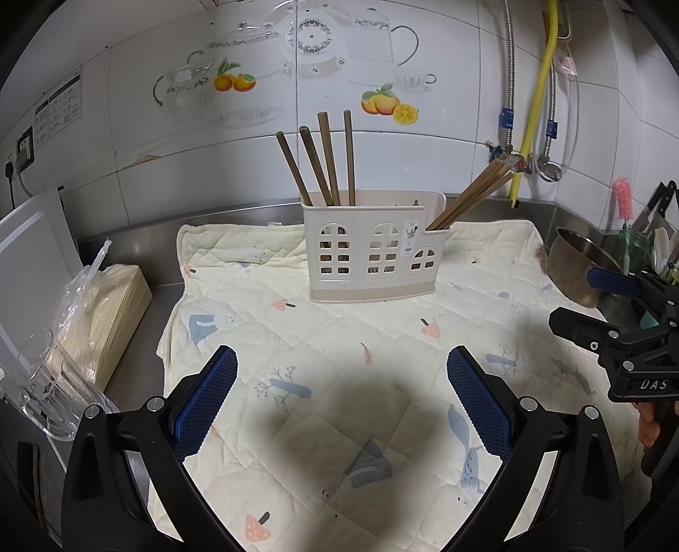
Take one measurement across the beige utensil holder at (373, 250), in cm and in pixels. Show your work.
True size ≈ 15.6 cm
Opposite edges: (374, 190), (378, 300)
Size in the image = √((378 − 374)² + (300 − 190)²) = 110 px
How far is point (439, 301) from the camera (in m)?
0.373
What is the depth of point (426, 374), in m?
0.268
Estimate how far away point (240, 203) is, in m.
0.399
